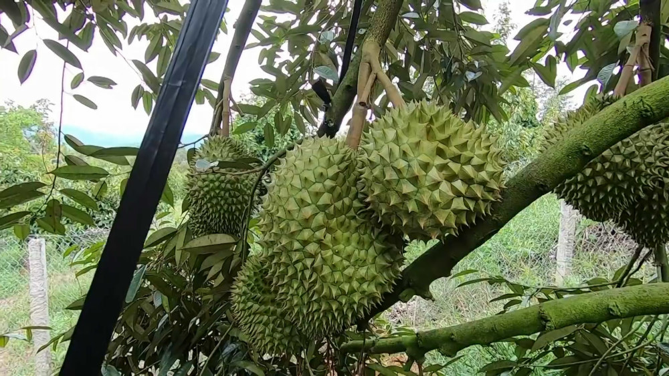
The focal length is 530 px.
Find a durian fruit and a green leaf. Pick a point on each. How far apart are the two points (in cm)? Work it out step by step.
Durian fruit: at (323, 240), depth ≈ 78.8 cm
Green leaf: at (80, 172), depth ≈ 93.0 cm
Difference across the image ≈ 44.1 cm
Depth difference = 93.0 - 78.8 = 14.2 cm
Total distance = sqrt(difference across the image^2 + depth difference^2) = sqrt(44.1^2 + 14.2^2) = 46.3 cm
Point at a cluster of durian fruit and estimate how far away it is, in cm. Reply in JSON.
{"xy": [344, 219], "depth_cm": 81.1}
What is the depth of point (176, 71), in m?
0.541
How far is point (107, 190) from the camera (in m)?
1.149
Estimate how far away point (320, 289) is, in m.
0.770
